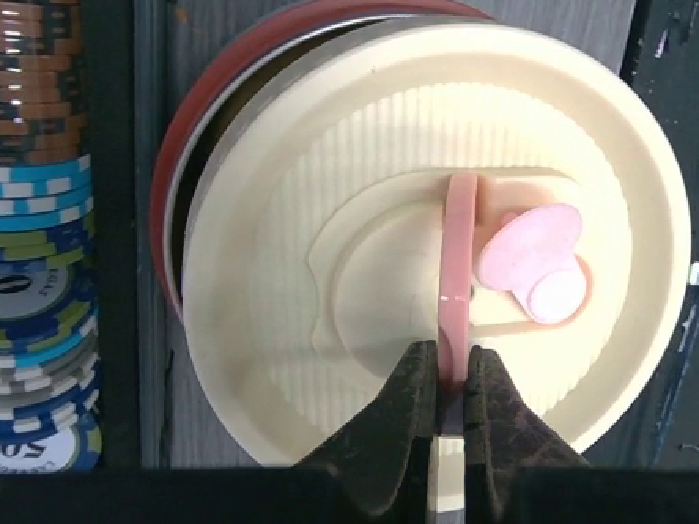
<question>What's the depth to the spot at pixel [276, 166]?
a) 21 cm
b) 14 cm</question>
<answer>b</answer>
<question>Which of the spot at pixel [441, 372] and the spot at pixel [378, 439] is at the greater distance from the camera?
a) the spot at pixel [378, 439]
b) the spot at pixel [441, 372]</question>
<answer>b</answer>
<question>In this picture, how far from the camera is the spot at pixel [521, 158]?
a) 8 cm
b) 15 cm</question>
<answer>b</answer>
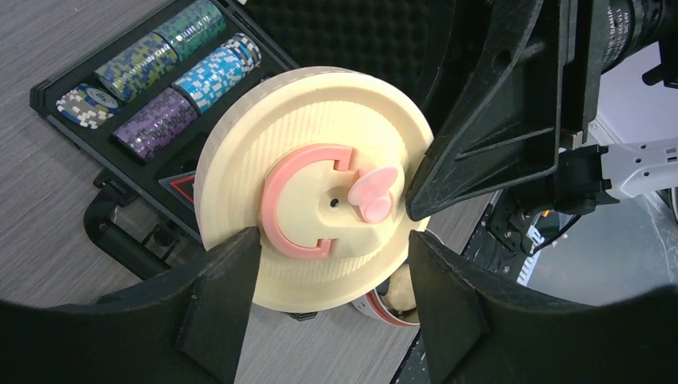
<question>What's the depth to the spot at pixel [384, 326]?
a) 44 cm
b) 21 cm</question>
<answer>a</answer>
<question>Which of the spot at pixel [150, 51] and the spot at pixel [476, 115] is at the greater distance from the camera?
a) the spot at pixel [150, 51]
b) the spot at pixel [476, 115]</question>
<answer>a</answer>
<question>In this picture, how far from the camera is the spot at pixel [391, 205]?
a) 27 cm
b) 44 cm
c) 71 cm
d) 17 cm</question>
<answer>d</answer>
